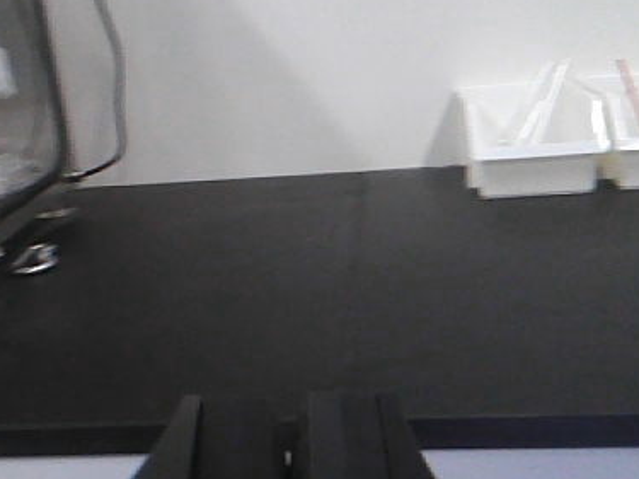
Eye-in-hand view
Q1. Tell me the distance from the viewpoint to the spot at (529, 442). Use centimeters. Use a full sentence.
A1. Relative to the camera, the spot at (529, 442) sits at a depth of 54 centimeters.

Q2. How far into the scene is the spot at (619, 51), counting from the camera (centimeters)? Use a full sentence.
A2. The z-distance from the camera to the spot at (619, 51) is 118 centimeters.

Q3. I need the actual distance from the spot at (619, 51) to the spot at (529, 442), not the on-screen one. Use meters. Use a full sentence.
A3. The 3D distance between the spot at (619, 51) and the spot at (529, 442) comes to 0.80 meters.

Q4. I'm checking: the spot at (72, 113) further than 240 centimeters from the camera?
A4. No.

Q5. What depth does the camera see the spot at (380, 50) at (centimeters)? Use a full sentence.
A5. The camera sees the spot at (380, 50) at a depth of 120 centimeters.

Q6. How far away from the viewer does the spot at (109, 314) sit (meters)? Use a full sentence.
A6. Along the camera's viewing axis, the spot at (109, 314) is 0.75 meters out.

